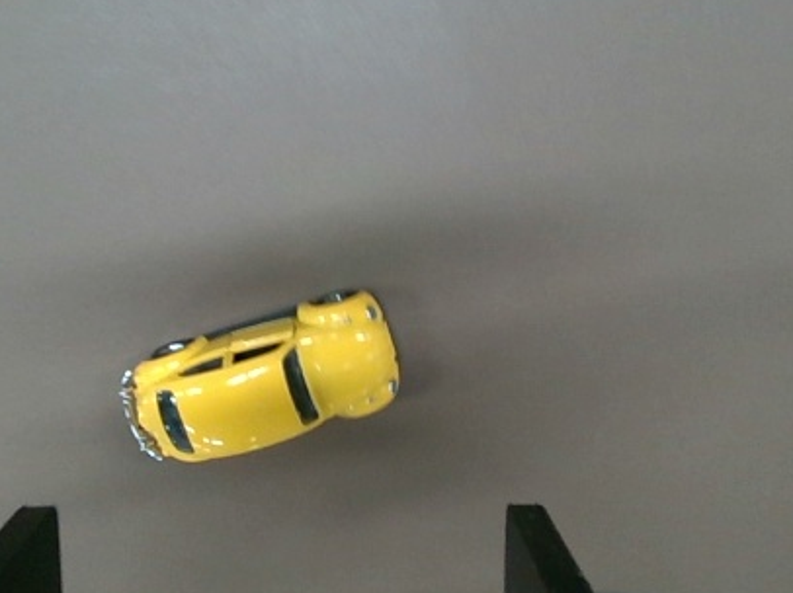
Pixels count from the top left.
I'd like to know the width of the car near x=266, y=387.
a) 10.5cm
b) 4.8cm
b) 4.8cm
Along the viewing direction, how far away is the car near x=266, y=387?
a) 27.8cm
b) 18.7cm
a) 27.8cm
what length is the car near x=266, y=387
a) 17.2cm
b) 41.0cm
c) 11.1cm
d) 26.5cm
c) 11.1cm
